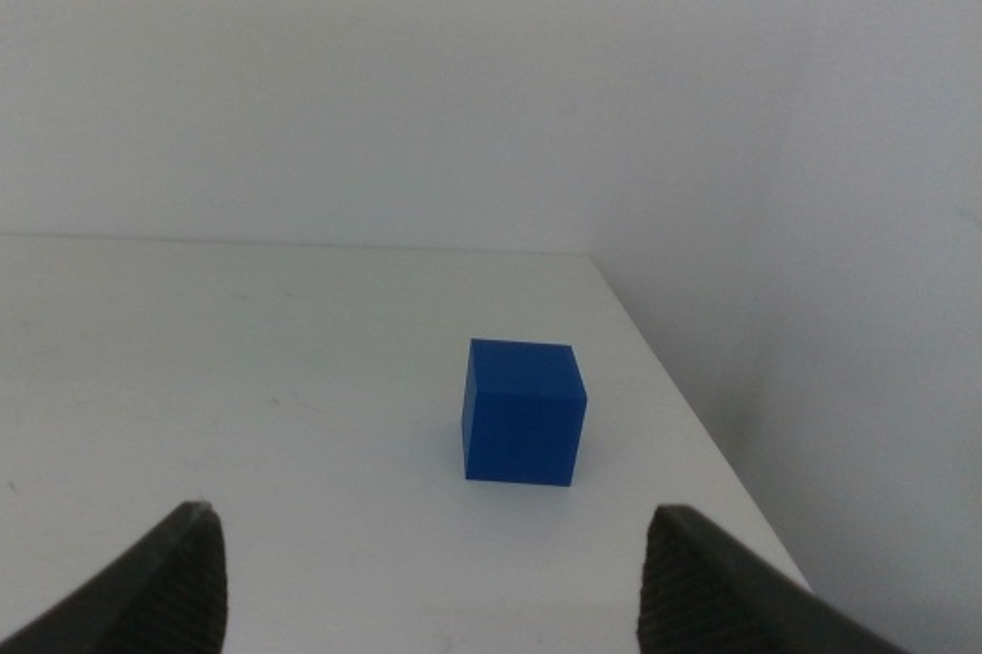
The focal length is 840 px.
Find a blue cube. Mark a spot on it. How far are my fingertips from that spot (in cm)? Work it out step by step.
Where the fingertips would meet: at (435, 565), depth: about 11.9 cm
Blue cube: at (518, 409), depth: about 37.0 cm
Ahead = object depth - fingertip depth = 37.0 - 11.9 = 25.1 cm
Right of the fingertips: about 5.3 cm
Down from the fingertips: about -0.1 cm
Distance = sqrt(ahead^2 + right^2 + down^2) = sqrt(25.1^2 + 5.3^2 + (-0.1)^2) = 25.7 cm
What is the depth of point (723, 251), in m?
0.665
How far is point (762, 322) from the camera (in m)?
0.654
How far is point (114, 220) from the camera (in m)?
0.628
